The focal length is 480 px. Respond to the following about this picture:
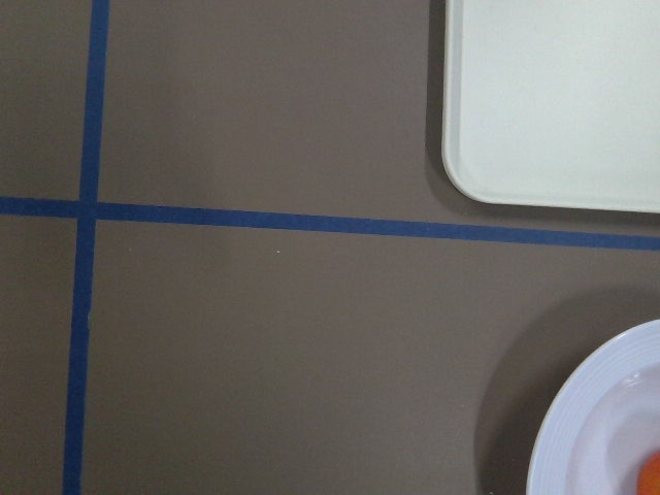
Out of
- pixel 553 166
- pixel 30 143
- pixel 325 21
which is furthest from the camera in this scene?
pixel 553 166

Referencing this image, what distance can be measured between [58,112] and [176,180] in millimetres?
78

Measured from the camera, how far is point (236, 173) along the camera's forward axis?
0.30m

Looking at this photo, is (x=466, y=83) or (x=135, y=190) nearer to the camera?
(x=135, y=190)

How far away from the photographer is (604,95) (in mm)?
340

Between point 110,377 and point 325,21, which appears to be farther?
point 325,21

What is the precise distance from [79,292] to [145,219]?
5.7 centimetres

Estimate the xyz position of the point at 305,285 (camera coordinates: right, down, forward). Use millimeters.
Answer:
(-16, 22, 303)

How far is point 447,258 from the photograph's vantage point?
319mm

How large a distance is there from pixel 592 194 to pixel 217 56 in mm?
269

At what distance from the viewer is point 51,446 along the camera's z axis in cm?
27.5

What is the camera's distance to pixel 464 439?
316 mm

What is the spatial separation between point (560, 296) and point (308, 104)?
214mm

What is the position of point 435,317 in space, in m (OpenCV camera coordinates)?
(0.069, 0.044, 0.316)

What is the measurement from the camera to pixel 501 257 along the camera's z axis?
1.066 feet

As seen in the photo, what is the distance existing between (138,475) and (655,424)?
1.117 feet

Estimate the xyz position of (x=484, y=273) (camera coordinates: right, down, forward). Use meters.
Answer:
(0.103, 0.016, 0.322)

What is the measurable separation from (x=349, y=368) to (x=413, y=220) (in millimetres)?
105

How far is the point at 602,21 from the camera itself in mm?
341

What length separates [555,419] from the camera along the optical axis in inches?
11.65

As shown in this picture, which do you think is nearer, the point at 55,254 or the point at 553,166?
the point at 55,254

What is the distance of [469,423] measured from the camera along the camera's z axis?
0.32 meters

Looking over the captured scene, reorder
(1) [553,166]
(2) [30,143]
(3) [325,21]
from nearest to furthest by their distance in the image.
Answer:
1. (2) [30,143]
2. (3) [325,21]
3. (1) [553,166]
